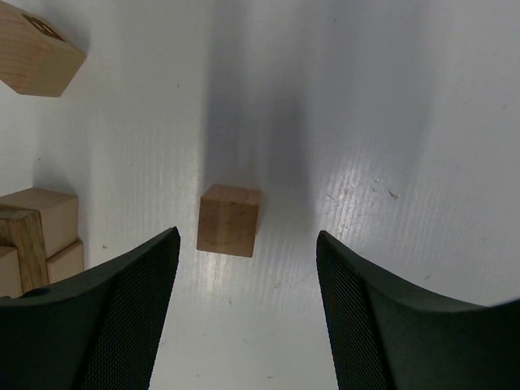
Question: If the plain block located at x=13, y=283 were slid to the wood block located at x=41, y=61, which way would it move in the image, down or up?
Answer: up

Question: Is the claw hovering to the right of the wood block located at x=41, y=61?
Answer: Yes.

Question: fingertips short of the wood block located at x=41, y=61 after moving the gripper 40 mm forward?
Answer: Yes.

